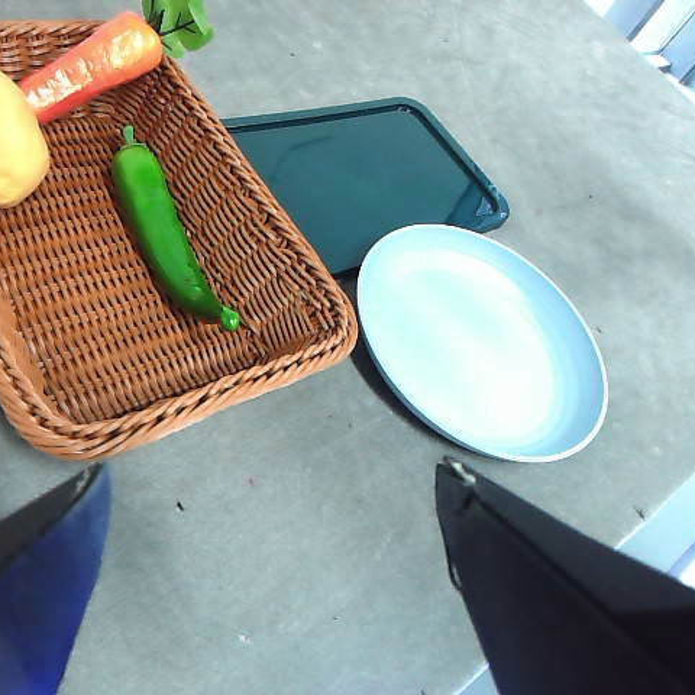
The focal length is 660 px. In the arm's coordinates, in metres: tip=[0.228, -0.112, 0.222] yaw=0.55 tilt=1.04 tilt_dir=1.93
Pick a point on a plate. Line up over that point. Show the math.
Plate: pixel (475, 339)
Going straight down, the gripper lands at: (137, 687)
Offset right in the image ≈ 0.219 m
Offset up in the image ≈ 0.243 m
Image right, in the arm's axes = (cos(yaw), sin(yaw)) = (cos(0.55), sin(0.55)) = (0.853, 0.523)
Image up, in the arm's axes = (-sin(yaw), cos(yaw)) = (-0.523, 0.853)
Move = offset right × image right + offset up × image up = 0.219 × (0.853, 0.523) + 0.243 × (-0.523, 0.853) = (0.060, 0.322) m
Goal = tip + move = (0.228, -0.112) + (0.060, 0.322) = (0.288, 0.210) m
Distance to move = √(0.060² + 0.322²) = 0.328 m
Lined up before the move (within 0.02 m)? 0.328 ≥ 0.02, so no
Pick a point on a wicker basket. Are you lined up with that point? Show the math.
Wicker basket: pixel (96, 368)
Going straight down, the gripper lands at: (137, 687)
Offset right in the image ≈ -0.044 m
Offset up in the image ≈ 0.152 m
Image right, in the arm's axes = (cos(yaw), sin(yaw)) = (cos(0.55), sin(0.55)) = (0.853, 0.523)
Image up, in the arm's axes = (-sin(yaw), cos(yaw)) = (-0.523, 0.853)
Move = offset right × image right + offset up × image up = -0.044 × (0.853, 0.523) + 0.152 × (-0.523, 0.853) = (-0.117, 0.107) m
Goal = tip + move = (0.228, -0.112) + (-0.117, 0.107) = (0.111, -0.005) m
Distance to move = √((-0.117)² + 0.107²) = 0.159 m
Lined up (within 0.02 m)? 0.159 ≥ 0.02, so no
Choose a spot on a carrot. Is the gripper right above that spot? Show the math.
Carrot: pixel (122, 51)
Going straight down, the gripper lands at: (137, 687)
Offset right in the image ≈ -0.063 m
Offset up in the image ≈ 0.341 m
Image right, in the arm's axes = (cos(yaw), sin(yaw)) = (cos(0.55), sin(0.55)) = (0.853, 0.523)
Image up, in the arm's axes = (-sin(yaw), cos(yaw)) = (-0.523, 0.853)
Move = offset right × image right + offset up × image up = -0.063 × (0.853, 0.523) + 0.341 × (-0.523, 0.853) = (-0.232, 0.258) m
Goal = tip + move = (0.228, -0.112) + (-0.232, 0.258) = (-0.004, 0.146) m
Distance to move = √((-0.232)² + 0.258²) = 0.347 m
Lined up (within 0.02 m)? 0.347 ≥ 0.02, so no
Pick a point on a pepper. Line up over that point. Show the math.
Pepper: pixel (151, 213)
Going straight down, the gripper lands at: (137, 687)
Offset right in the image ≈ -0.029 m (measured parallel to the ground, though from here the point appears right of the landing spot)
Offset up in the image ≈ 0.246 m
Image right, in the arm's axes = (cos(yaw), sin(yaw)) = (cos(0.55), sin(0.55)) = (0.853, 0.523)
Image up, in the arm's axes = (-sin(yaw), cos(yaw)) = (-0.523, 0.853)
Move = offset right × image right + offset up × image up = -0.029 × (0.853, 0.523) + 0.246 × (-0.523, 0.853) = (-0.153, 0.195) m
Goal = tip + move = (0.228, -0.112) + (-0.153, 0.195) = (0.075, 0.083) m
Distance to move = √((-0.153)² + 0.195²) = 0.248 m
Lined up before the move (within 0.02 m)? 0.248 ≥ 0.02, so no
